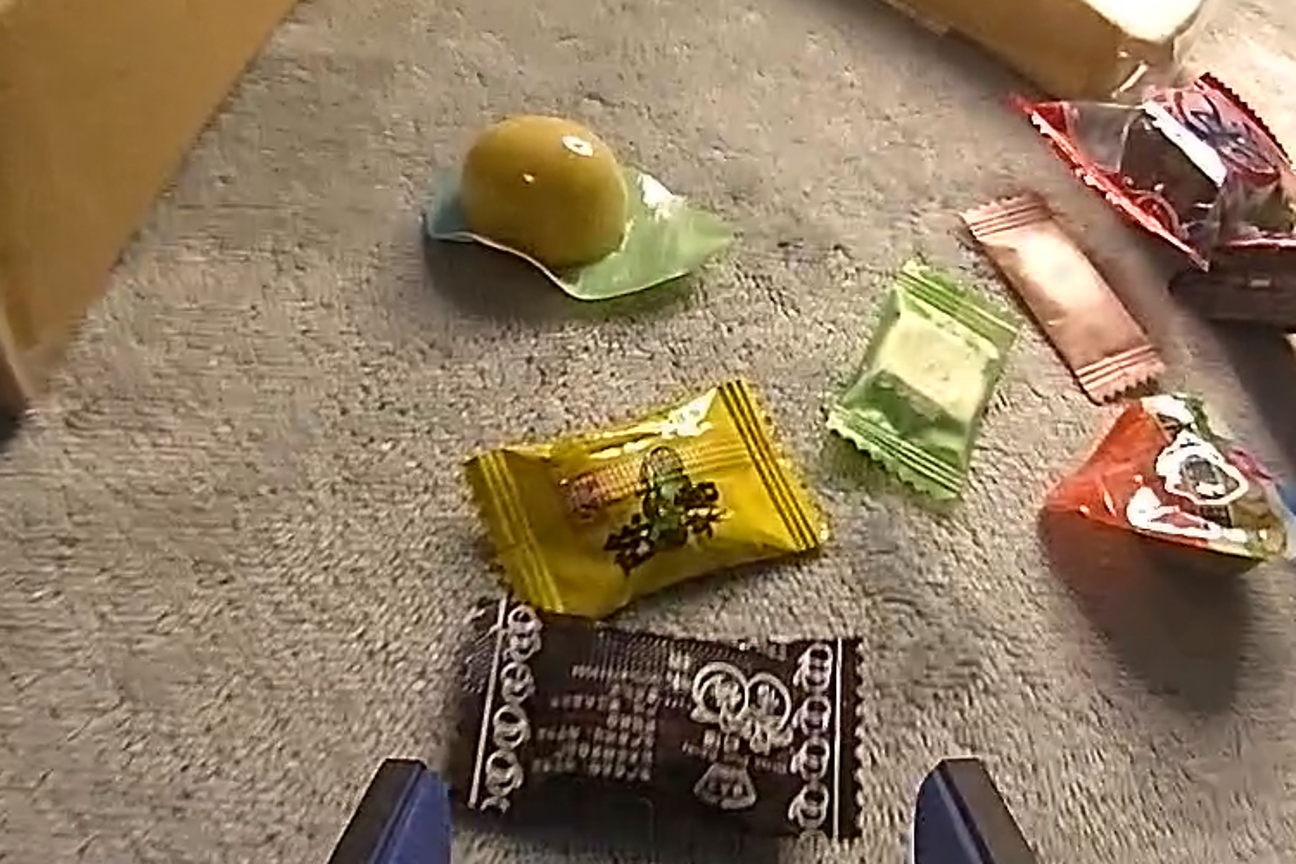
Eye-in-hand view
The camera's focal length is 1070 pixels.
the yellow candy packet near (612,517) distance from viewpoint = 0.15m
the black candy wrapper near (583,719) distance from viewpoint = 0.13m
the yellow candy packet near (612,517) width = 0.02m
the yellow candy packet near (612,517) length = 0.05m
